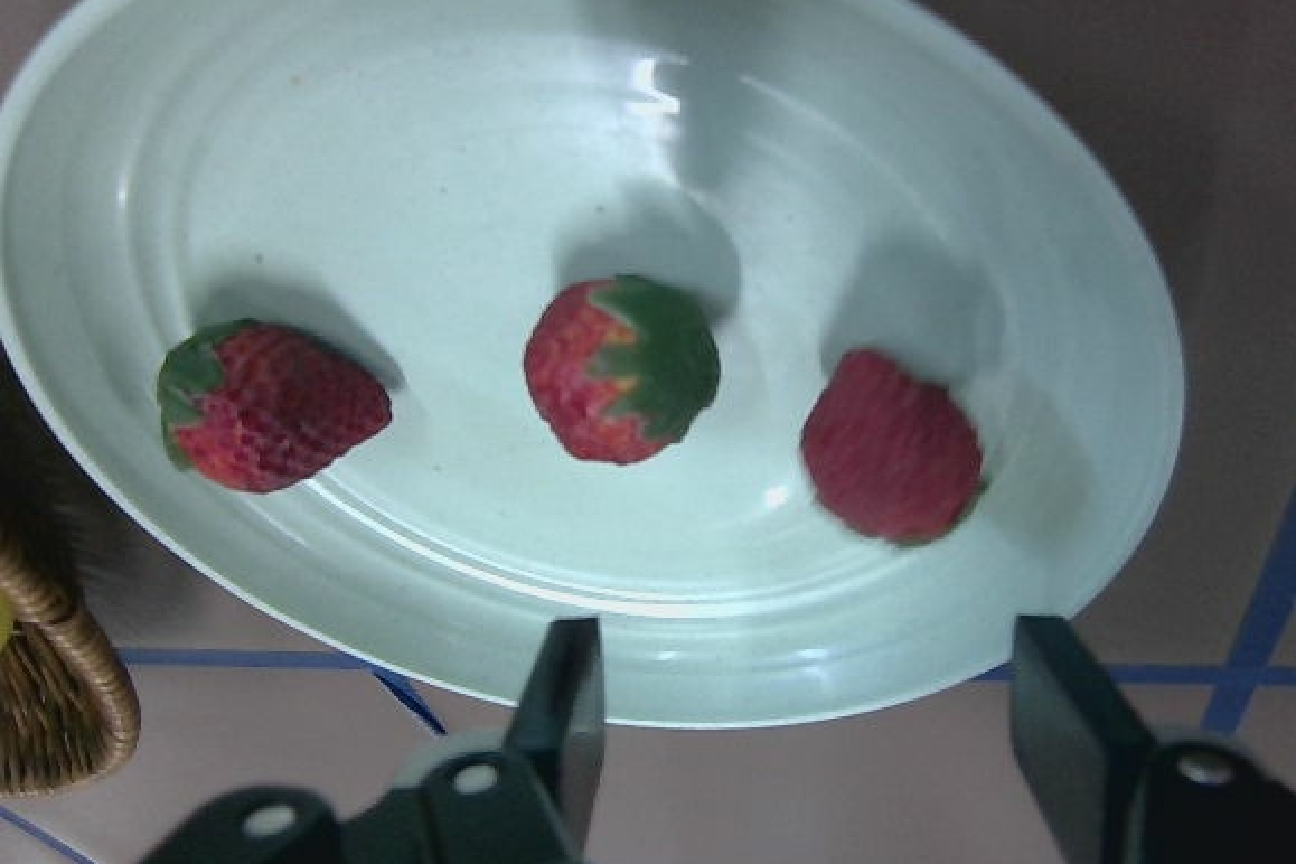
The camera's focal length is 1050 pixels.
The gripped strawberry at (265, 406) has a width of 3 cm.
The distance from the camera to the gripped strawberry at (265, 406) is 18 cm.
